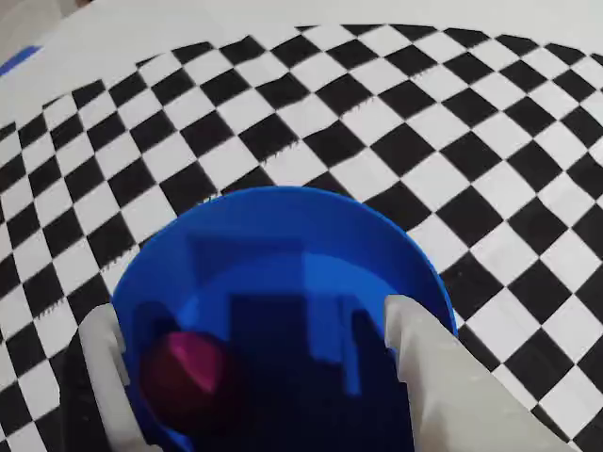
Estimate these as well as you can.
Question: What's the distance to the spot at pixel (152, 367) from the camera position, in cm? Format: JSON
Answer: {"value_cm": 14.4}

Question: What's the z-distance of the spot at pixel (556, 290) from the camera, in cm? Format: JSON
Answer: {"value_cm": 17.9}

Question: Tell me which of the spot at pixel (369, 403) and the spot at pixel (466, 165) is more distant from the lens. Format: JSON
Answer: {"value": "spot at pixel (466, 165)"}

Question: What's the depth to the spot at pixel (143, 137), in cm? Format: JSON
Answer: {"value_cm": 23.2}

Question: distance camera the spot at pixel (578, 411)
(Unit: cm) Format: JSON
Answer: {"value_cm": 15.3}

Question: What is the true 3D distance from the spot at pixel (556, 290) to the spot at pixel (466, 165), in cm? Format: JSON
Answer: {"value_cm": 6.5}

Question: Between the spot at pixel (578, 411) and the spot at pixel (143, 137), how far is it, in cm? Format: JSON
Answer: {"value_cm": 22.4}

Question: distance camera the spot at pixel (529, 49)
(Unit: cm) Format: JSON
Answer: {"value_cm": 24.9}

